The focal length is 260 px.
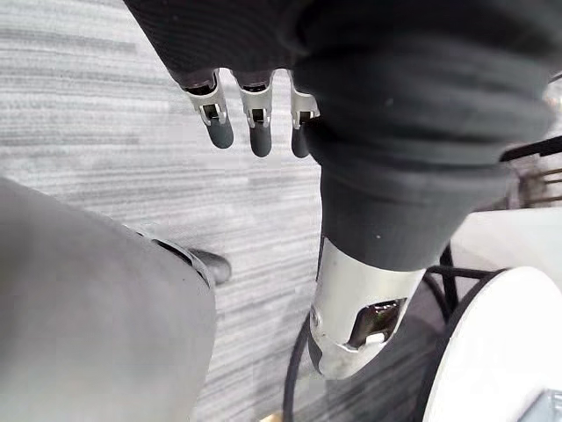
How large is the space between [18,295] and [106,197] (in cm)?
48.2

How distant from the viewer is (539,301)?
58.6 cm

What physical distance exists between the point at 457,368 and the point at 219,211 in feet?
1.776

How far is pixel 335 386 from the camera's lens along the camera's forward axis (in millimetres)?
738

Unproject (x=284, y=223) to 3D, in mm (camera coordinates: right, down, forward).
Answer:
(-11, 13, 711)

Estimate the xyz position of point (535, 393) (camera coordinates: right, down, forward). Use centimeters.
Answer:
(52.5, 37.1, 55.4)

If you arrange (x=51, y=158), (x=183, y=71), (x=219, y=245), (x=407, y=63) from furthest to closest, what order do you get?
(x=219, y=245)
(x=51, y=158)
(x=183, y=71)
(x=407, y=63)

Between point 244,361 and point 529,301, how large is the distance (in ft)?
2.111

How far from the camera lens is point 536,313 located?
57.9 cm

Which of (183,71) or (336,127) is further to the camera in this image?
(183,71)

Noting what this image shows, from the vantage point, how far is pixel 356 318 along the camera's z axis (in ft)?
0.270

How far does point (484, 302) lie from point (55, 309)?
1.956ft

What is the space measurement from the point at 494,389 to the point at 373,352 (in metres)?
0.579

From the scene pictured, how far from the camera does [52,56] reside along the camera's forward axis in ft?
1.577

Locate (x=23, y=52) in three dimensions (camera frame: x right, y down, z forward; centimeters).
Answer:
(-47.0, -29.5, 45.9)

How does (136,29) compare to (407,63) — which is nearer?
(407,63)

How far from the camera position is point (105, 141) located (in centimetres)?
51.3

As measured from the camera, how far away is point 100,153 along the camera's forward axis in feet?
1.665

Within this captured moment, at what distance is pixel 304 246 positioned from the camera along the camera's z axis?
2.423 ft

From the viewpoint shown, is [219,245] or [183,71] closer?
[183,71]

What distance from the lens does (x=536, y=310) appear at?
1.895 feet

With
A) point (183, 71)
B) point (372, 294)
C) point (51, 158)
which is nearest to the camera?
point (372, 294)

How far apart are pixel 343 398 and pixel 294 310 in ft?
0.983
